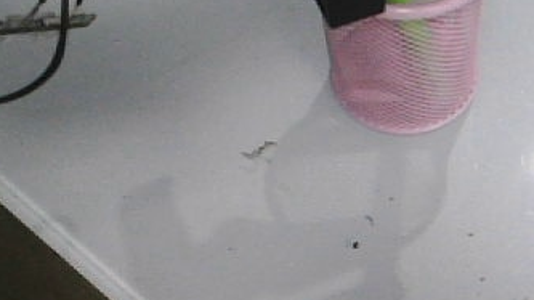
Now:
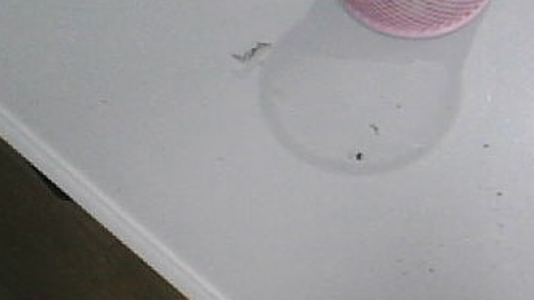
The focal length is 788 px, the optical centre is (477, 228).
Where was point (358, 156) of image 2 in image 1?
[354, 245]
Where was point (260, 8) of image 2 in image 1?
[266, 109]
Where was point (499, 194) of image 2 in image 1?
[482, 279]
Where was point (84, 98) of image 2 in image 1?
[106, 194]
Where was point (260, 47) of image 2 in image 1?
[267, 145]
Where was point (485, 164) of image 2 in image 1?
[469, 251]
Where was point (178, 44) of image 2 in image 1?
[192, 142]
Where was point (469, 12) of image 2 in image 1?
[454, 111]
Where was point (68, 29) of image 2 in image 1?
[91, 130]
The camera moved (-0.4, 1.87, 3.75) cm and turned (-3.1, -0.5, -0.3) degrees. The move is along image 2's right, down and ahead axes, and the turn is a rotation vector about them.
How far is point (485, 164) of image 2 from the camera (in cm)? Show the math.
Match in image 1: (469, 251)
Lens distortion: small
With the camera's turn undone = (469, 251) rotated by (3.1, 0.5, 0.3) degrees = (476, 208)
Disparity in y = 208 − 164 = 44 px
Pixels from centre = 208 − 228 = -20 px
Depth = (focal length × move down − pixels from centre × move ahead) / disparity = (788 × 1.87 − (-20) × 3.75) / 44 = (1473.56 − (-75)) / 44 = 1548.56 / 44 = 35.2 cm
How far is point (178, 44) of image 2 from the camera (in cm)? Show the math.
Match in image 1: (192, 142)
Lens distortion: small
With the camera's turn undone = (192, 142) rotated by (3.1, 0.5, 0.3) degrees = (198, 97)
Disparity in y = 97 − 44 = 53 px
Pixels from centre = 97 − 228 = -131 px
Depth = (focal length × move down − pixels from centre × move ahead) / disparity = (788 × 1.87 − (-131) × 3.75) / 53 = (1473.56 − (-491.25)) / 53 = 1964.81 / 53 = 37.1 cm
